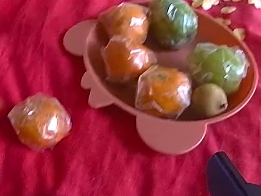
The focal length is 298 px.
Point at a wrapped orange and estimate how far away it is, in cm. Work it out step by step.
Location: (40, 121)
Edge pixels: (17, 137), (63, 107)
Size in pixels = sqrt((63 - 17)^2 + (137 - 107)^2) = 55 px
True size: about 3.8 cm
Distance = focal length * true size / size in pixels = 298 * 3.8 / 55 = 20.6 cm
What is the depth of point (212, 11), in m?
0.29
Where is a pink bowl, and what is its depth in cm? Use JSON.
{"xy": [234, 106], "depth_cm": 19.8}
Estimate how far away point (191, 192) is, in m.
0.17
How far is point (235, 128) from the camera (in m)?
0.20
